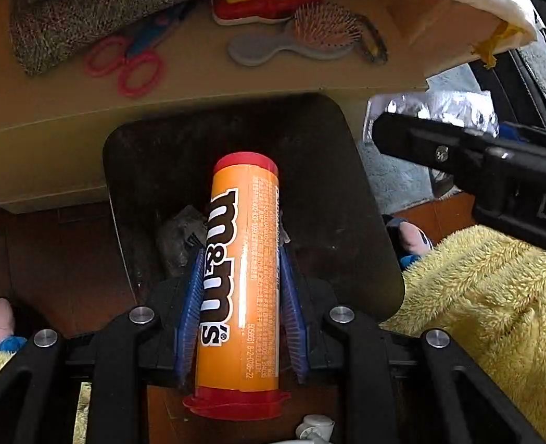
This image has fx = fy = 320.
Prompt: Compare the depth of the spot at pixel (251,291) and the spot at pixel (95,233); which is closer to the camera?
Response: The spot at pixel (251,291).

Prompt: Find the distance between the spot at pixel (178,303) and the camera.
Response: 90 millimeters.

Prompt: Is the gap between the camera and the spot at pixel (329,274) smaller than 98 millimeters?
Response: Nope.

Prompt: How far is the spot at pixel (3,198) from the spot at pixel (329,274)?
Response: 373 millimeters.

